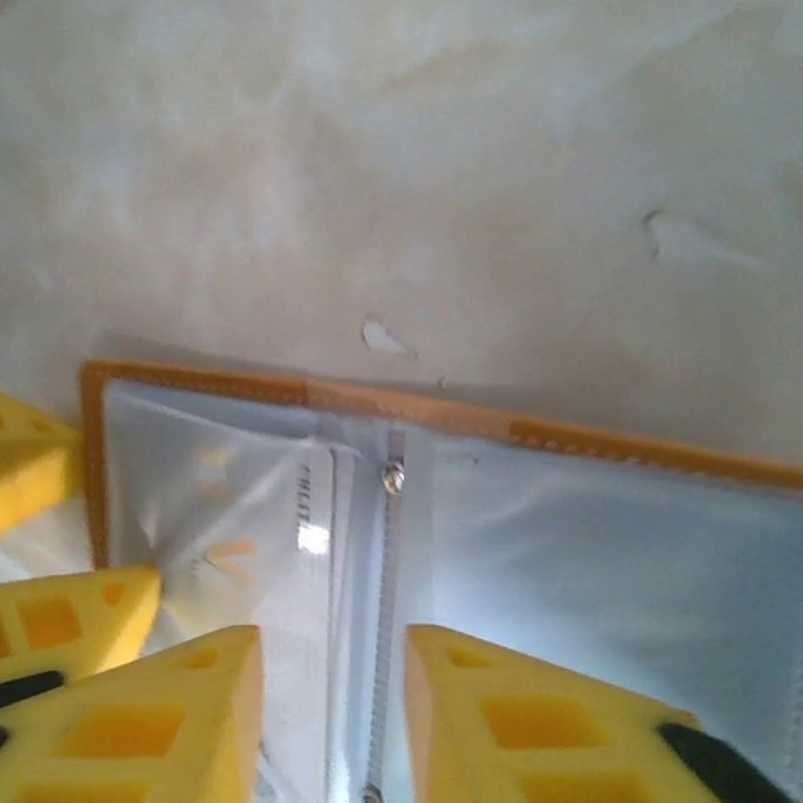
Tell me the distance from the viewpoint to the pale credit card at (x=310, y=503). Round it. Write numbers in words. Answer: thirteen centimetres
